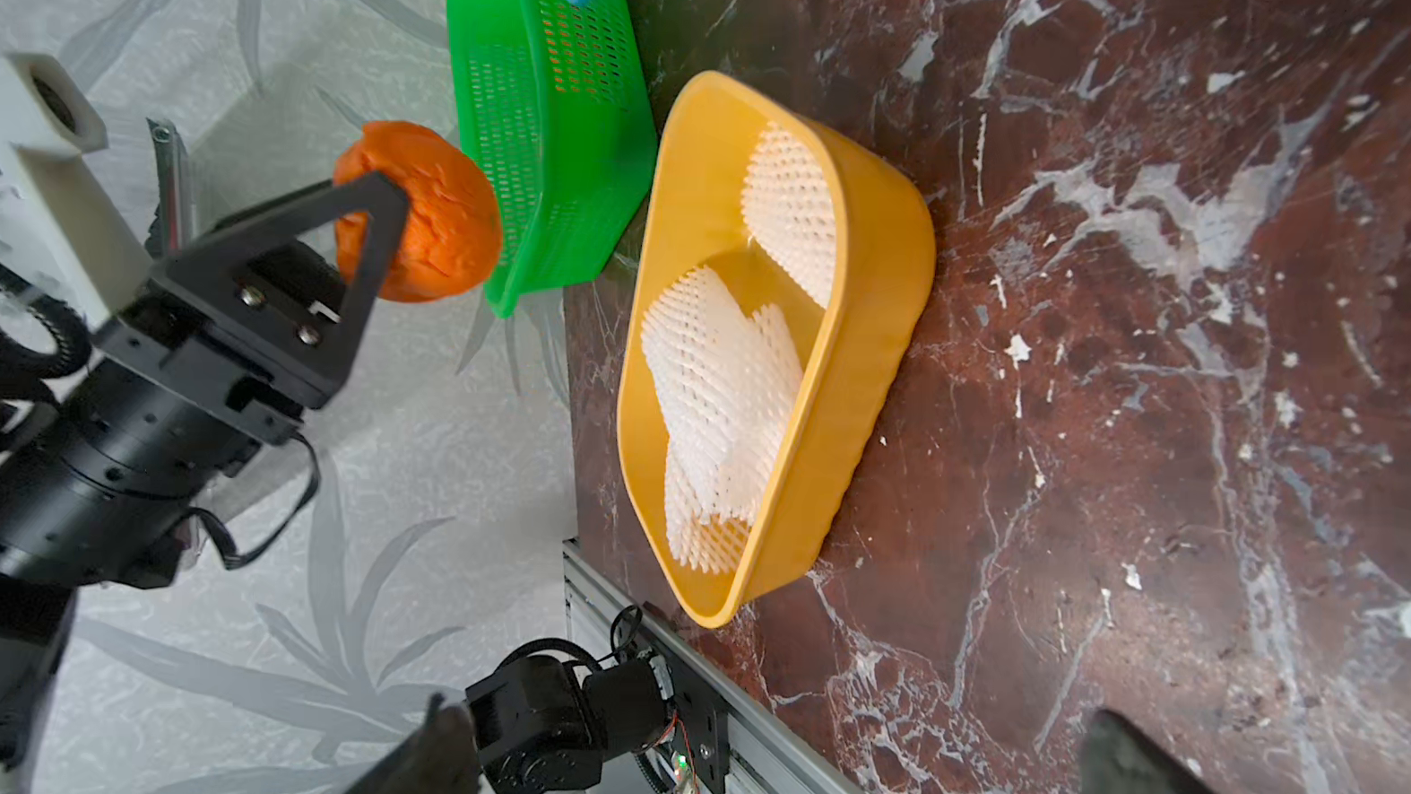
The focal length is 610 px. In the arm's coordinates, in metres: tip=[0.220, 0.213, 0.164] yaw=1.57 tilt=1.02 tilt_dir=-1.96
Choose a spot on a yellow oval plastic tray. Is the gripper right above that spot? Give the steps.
Yellow oval plastic tray: at (873, 368)
Where the gripper would land: (1212, 531)
Error right in the picture ≈ -0.117 m
Error up in the picture ≈ 0.037 m
Picture right, in the arm's axes = (cos(yaw), sin(yaw)) = (cos(1.57), sin(1.57)) = (0.001, 1.000)
Picture up, in the arm's axes = (-sin(yaw), cos(yaw)) = (-1.000, 0.001)
Move = error right × picture right + error up × picture up = -0.117 × (0.001, 1.000) + 0.037 × (-1.000, 0.001) = (-0.037, -0.117) m
Goal = tip + move = (0.220, 0.213) + (-0.037, -0.117) = (0.183, 0.096) m
Length of the move = √((-0.037)² + (-0.117)²) = 0.123 m
Lined up (within 0.02 m)? 0.123 ≥ 0.02, so no
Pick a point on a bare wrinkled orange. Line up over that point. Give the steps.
Bare wrinkled orange: at (449, 239)
Where the gripper would land: (1212, 531)
Error right in the picture ≈ -0.218 m
Error up in the picture ≈ 0.087 m
Picture right, in the arm's axes = (cos(yaw), sin(yaw)) = (cos(1.57), sin(1.57)) = (0.001, 1.000)
Picture up, in the arm's axes = (-sin(yaw), cos(yaw)) = (-1.000, 0.001)
Move = error right × picture right + error up × picture up = -0.218 × (0.001, 1.000) + 0.087 × (-1.000, 0.001) = (-0.087, -0.218) m
Goal = tip + move = (0.220, 0.213) + (-0.087, -0.218) = (0.133, -0.005) m
Length of the move = √((-0.087)² + (-0.218)²) = 0.235 m
Already lined up (within 0.02 m)? 0.235 ≥ 0.02, so no
